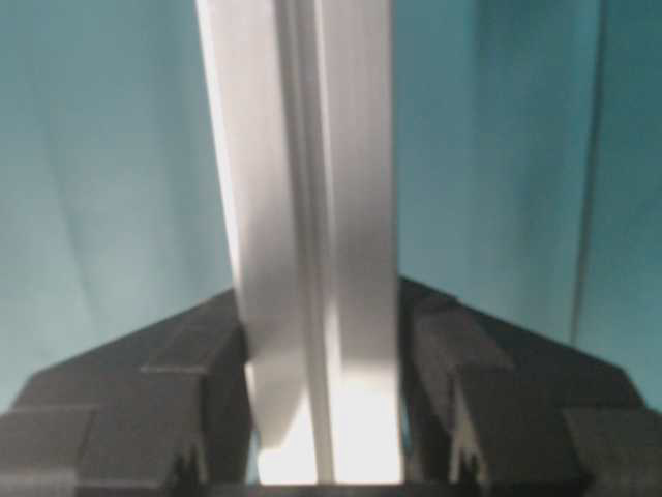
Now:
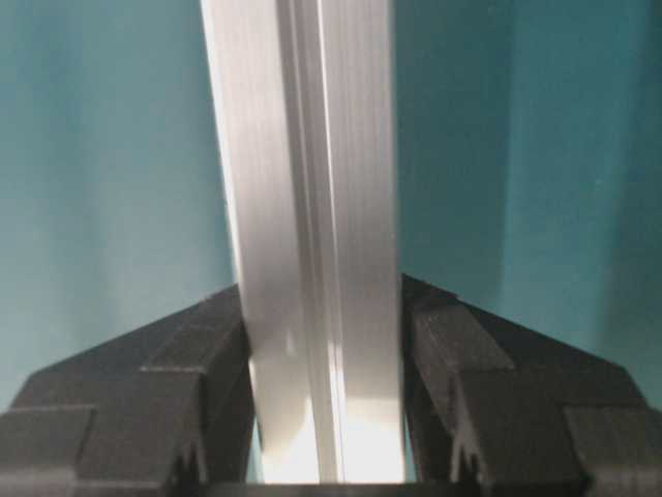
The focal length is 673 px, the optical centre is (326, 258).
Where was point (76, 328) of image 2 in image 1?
[175, 196]
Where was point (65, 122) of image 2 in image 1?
[171, 61]
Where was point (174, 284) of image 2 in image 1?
hidden
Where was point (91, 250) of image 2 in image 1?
[185, 144]
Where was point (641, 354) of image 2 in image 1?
[540, 207]
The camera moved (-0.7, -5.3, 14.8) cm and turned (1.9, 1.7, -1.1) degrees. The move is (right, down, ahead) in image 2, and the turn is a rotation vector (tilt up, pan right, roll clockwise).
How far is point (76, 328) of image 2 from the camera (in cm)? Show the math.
Match in image 1: (175, 196)
Lens distortion: small
Corrected for the turn = (175, 196) rotated by (-1.9, -1.7, 1.1) degrees = (155, 215)
Shift in y = 215 − 328 = -113 px
Pixels from centre = 215 − 258 = -43 px
Depth = (focal length × move down − pixels from centre × move ahead) ÷ shift = (673 × (-5.3) − (-43) × 14.8) ÷ (-113) = (-3566.9 − (-636.4)) ÷ (-113) = -2930.5 ÷ (-113) = 25.9 cm
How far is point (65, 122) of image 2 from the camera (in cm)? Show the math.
Match in image 1: (171, 61)
Lens distortion: small
Corrected for the turn = (171, 61) rotated by (-1.9, -1.7, 1.1) degrees = (155, 81)
Shift in x = 155 − 65 = 90 px
Pixels from centre = 155 − 326 = -171 px
Depth = (focal length × move right − pixels from centre × move ahead) ÷ shift = (673 × (-0.7) − (-171) × 14.8) ÷ 90 = (-471.1 − (-2530.8)) ÷ 90 = 2059.7 ÷ 90 = 22.9 cm
